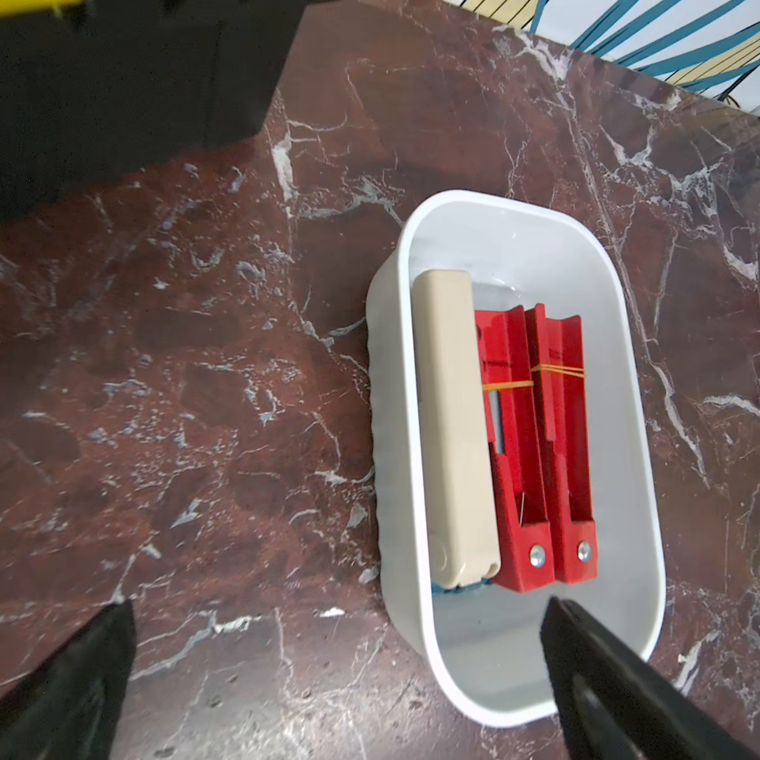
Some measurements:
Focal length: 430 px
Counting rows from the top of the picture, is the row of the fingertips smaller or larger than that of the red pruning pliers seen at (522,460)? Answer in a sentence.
The row number is larger for the fingertips.
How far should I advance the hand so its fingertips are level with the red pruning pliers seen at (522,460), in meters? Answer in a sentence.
In the pointing direction, the distance still to close between the jaws and the red pruning pliers seen at (522,460) is 0.130 m.
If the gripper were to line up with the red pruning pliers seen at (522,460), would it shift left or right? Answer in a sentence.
Relative to the end effector, the red pruning pliers seen at (522,460) falls on the right.
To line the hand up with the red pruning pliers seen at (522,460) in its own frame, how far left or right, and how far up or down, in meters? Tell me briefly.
Shift 0.103 m right and 0.057 m down.
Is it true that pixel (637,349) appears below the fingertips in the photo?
No.
